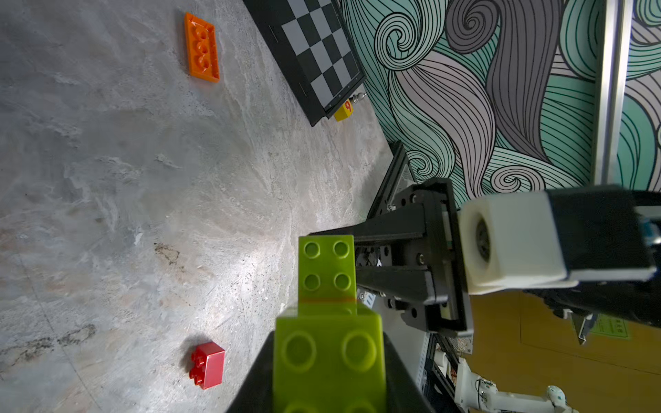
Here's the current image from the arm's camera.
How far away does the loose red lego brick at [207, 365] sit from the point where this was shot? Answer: 241 mm, roughly.
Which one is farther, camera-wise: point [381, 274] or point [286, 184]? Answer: Point [286, 184] is farther.
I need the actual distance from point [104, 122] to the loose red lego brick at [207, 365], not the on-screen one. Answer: They're about 245 mm apart.
